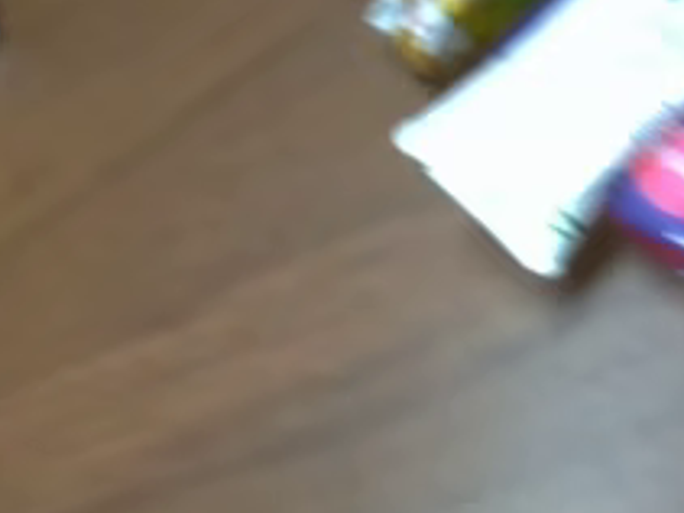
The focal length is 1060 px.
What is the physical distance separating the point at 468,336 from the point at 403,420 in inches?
1.81

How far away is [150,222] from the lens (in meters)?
0.544

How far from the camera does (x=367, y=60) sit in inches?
20.80

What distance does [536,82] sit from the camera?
414 mm

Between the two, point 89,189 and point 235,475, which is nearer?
point 235,475

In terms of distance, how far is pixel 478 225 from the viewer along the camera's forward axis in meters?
0.488

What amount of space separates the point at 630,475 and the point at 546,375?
0.170 feet

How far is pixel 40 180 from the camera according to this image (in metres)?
0.575

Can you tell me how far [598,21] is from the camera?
1.358 feet

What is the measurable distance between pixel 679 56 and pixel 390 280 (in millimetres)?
152

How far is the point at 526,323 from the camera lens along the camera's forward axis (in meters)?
0.469

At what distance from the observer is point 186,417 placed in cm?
50.7

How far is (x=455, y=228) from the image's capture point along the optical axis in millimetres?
491

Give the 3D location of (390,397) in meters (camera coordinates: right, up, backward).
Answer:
(0.020, -0.063, -0.478)

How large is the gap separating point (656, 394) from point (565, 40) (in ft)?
0.470

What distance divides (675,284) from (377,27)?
18.4cm

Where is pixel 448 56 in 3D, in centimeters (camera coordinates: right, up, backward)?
(4.4, 8.6, -48.8)

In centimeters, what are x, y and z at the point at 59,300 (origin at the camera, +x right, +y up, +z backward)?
(-15.1, -2.3, -55.0)

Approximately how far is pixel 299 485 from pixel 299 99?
0.190 metres
